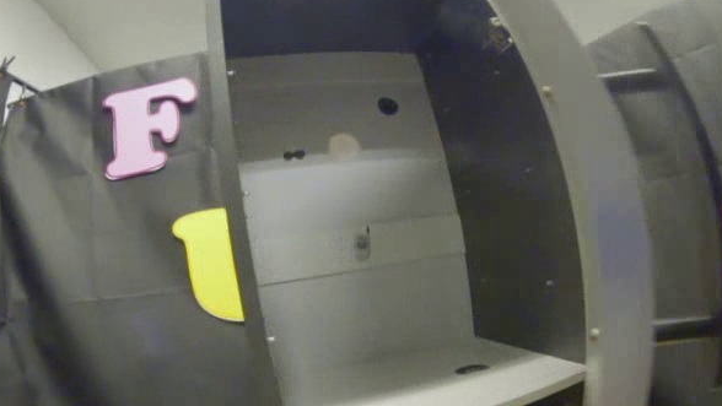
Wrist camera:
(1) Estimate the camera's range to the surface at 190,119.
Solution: 97.0 cm.
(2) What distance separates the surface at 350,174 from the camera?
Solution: 69.6 cm.
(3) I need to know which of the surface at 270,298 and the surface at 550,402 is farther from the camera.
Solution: The surface at 270,298.
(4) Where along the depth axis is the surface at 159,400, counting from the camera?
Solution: 73.2 cm.
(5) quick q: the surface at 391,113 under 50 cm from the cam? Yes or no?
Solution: No.
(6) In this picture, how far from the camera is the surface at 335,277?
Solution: 65.1 cm.
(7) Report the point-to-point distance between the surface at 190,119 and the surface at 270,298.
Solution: 64.5 cm.
